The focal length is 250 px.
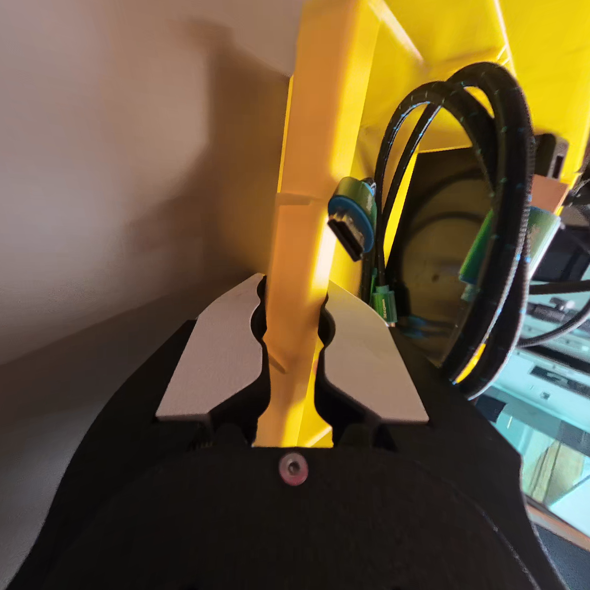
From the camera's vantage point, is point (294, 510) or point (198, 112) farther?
point (198, 112)

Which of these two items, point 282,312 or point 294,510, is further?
point 282,312

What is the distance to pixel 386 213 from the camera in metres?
0.17

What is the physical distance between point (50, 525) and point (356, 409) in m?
0.07

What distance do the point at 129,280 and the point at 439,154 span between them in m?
0.21

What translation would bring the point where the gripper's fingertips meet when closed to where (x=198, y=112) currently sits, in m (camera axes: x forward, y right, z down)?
(-0.045, -0.038, -0.065)

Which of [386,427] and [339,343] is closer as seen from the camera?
[386,427]

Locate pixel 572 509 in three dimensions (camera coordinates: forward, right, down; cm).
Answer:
(384.8, 430.7, 333.7)

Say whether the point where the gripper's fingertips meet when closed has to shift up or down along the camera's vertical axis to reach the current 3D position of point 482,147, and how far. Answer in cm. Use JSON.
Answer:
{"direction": "up", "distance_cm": 3.2}

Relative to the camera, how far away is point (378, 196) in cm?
15.9

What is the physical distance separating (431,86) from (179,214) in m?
0.11

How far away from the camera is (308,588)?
36 millimetres

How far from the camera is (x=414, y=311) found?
212mm

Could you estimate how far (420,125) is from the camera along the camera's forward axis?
4.79 inches

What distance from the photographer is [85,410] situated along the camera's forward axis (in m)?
0.11

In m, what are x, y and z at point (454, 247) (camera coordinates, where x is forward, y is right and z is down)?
(0.178, 0.115, -0.034)

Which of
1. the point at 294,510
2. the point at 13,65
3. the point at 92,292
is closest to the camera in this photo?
the point at 294,510

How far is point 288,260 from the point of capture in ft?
0.33

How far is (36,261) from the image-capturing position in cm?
8.3

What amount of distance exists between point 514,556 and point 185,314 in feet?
0.42

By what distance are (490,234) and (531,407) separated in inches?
254.56

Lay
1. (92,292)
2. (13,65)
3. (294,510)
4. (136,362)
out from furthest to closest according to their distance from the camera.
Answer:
1. (136,362)
2. (92,292)
3. (13,65)
4. (294,510)

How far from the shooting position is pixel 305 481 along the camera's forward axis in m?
0.05

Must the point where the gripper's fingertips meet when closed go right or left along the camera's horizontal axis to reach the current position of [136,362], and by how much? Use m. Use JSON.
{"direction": "left", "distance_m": 0.074}

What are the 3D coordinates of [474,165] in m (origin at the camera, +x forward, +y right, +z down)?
(0.158, 0.115, -0.083)

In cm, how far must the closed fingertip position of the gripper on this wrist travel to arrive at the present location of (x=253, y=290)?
3.8

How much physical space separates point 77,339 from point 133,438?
0.213ft
